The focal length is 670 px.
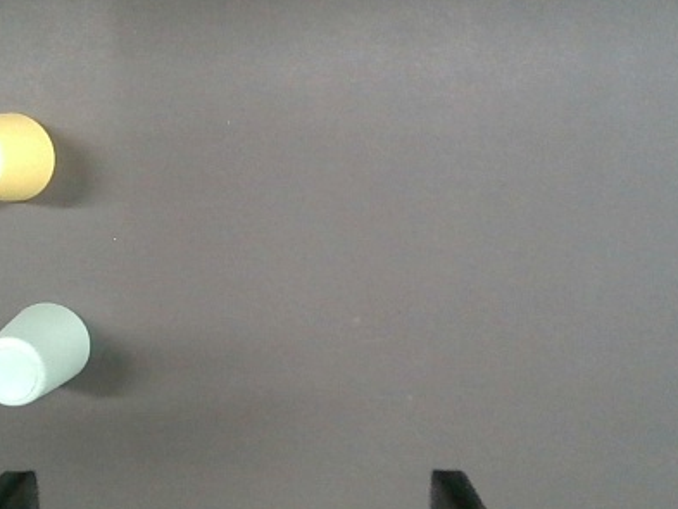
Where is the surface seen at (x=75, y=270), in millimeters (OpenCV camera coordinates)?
(-234, 14, 570)

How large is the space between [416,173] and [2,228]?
0.36 metres

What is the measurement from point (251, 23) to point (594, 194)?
32.3 centimetres

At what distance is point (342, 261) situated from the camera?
1.921ft

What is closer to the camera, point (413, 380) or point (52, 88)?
point (52, 88)

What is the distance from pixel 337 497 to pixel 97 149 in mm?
383

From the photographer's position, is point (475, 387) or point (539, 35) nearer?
point (539, 35)

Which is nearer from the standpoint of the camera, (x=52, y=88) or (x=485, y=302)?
(x=52, y=88)

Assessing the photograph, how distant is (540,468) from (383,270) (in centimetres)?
23.6

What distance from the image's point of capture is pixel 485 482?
628 millimetres

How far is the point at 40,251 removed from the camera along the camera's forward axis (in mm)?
565

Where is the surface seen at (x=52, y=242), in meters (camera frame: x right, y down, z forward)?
(-0.252, -0.011, 0.565)

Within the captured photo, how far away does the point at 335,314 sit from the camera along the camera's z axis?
593 mm

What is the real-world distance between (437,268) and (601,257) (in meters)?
0.14

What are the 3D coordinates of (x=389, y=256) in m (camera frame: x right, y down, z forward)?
(0.042, 0.002, 0.588)

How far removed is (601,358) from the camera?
0.62 m

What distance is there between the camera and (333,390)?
0.60m

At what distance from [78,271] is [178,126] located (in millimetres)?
156

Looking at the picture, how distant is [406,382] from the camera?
1.993ft

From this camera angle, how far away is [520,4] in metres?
0.56

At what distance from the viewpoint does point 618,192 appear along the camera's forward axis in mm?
593
